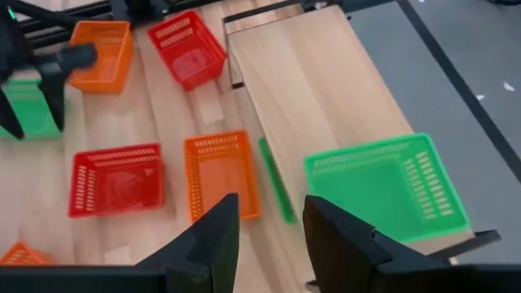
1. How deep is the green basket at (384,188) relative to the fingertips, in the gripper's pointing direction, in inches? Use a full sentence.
The remaining forward travel before the fingers are even with the green basket at (384,188) is 9.8 inches.
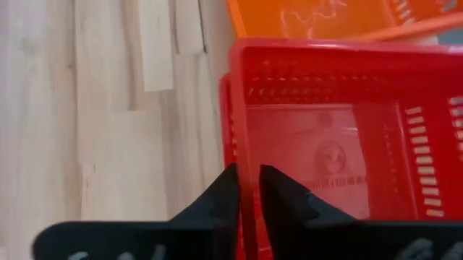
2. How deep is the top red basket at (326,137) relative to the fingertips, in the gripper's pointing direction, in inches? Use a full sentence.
The remaining forward travel before the fingers are even with the top red basket at (326,137) is 2.8 inches.
